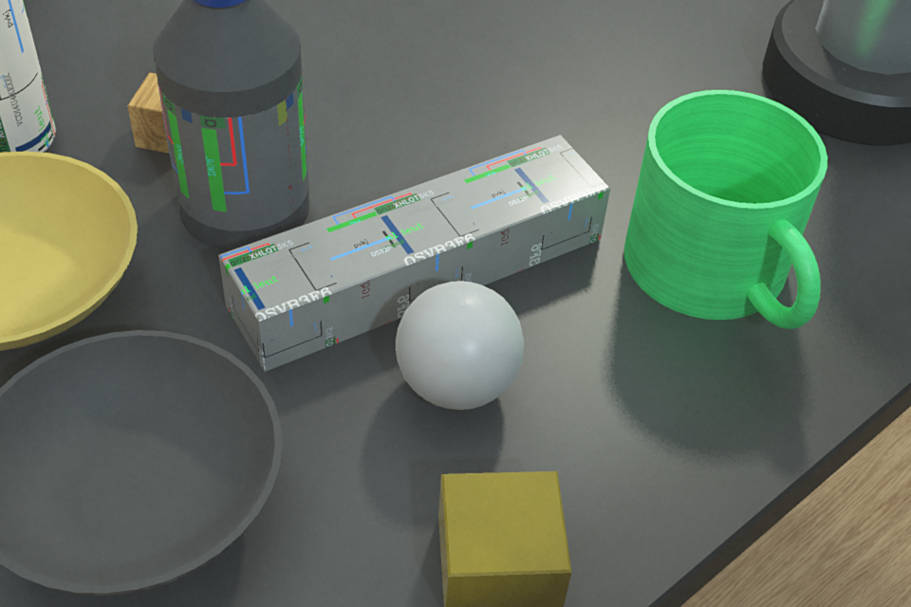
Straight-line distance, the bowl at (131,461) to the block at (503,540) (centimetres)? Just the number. 16.6
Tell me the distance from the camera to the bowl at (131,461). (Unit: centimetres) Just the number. 51.8
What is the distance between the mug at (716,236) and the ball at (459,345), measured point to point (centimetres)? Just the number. 13.4
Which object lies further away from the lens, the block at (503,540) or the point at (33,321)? point at (33,321)
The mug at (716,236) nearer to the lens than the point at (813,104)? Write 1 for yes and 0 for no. 1
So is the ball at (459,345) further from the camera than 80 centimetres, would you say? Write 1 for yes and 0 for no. 0
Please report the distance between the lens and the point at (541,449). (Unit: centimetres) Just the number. 53.8
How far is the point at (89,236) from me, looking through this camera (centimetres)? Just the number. 59.8
